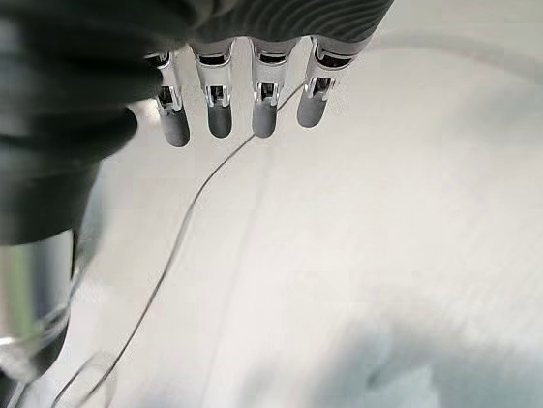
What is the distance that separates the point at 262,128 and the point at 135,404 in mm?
686

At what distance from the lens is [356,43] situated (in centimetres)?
10.2

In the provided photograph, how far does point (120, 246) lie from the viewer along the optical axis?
803mm

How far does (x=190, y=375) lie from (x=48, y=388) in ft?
1.479

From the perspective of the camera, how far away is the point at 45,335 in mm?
58

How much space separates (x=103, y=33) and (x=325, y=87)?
0.428ft

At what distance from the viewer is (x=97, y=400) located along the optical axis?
656 mm

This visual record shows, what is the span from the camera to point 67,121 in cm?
4.6

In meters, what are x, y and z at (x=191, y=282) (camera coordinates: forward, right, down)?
(0.663, -0.179, 0.174)

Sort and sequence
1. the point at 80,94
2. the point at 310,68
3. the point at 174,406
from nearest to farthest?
1. the point at 80,94
2. the point at 310,68
3. the point at 174,406

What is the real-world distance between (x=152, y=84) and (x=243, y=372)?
58.6 centimetres

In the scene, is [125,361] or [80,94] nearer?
[80,94]

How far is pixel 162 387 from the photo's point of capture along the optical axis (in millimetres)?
602

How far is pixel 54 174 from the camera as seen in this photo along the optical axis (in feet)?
0.150

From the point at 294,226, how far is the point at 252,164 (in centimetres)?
19.5

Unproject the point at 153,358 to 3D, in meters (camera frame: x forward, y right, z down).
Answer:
(0.636, -0.255, 0.332)

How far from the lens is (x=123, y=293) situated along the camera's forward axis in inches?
28.90

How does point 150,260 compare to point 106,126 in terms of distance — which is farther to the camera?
point 150,260

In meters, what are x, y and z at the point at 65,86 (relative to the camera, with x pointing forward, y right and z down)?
(0.041, -0.029, -0.017)

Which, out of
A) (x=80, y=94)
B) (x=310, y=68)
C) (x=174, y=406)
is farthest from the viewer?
(x=174, y=406)

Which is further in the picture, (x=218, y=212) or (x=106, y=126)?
(x=218, y=212)

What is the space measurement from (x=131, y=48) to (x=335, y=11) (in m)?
0.054

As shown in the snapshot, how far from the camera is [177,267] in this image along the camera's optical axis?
692mm
